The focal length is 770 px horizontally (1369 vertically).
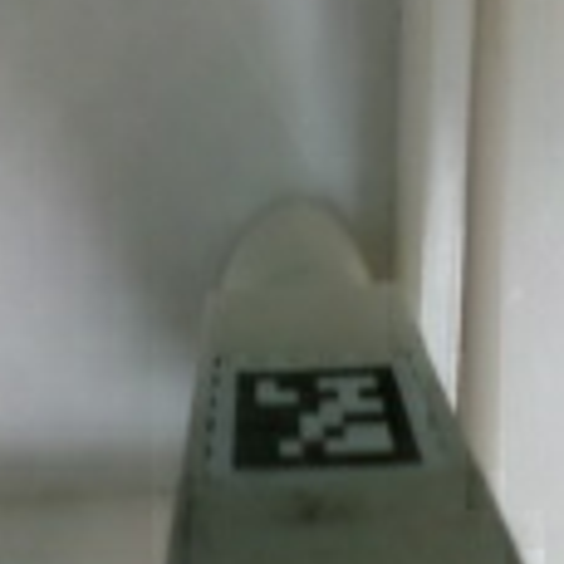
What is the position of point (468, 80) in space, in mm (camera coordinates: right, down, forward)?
(28, -17, 118)

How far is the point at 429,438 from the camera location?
0.082 metres

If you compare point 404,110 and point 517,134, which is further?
point 404,110

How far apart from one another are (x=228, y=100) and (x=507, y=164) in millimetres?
51

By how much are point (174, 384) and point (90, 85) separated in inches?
1.42

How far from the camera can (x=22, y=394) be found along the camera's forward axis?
152 millimetres

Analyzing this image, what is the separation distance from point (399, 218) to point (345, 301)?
0.044m

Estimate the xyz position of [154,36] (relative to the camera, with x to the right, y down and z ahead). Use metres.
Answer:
(-0.023, -0.025, 0.141)

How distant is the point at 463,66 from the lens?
0.387 feet

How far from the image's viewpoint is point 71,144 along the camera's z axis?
0.144 m

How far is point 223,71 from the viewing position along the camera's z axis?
143 mm

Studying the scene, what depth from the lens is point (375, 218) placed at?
0.148m

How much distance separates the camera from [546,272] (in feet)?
0.404

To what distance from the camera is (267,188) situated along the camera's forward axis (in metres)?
0.147

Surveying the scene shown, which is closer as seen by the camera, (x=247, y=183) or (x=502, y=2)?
(x=502, y=2)

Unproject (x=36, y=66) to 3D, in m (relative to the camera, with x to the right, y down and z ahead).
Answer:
(-0.045, -0.022, 0.142)

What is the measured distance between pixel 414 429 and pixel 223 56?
7.2 cm

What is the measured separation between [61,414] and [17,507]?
0.57 inches

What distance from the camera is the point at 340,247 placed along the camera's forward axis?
0.142m

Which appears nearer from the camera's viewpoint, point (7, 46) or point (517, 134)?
point (517, 134)

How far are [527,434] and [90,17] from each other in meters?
0.086
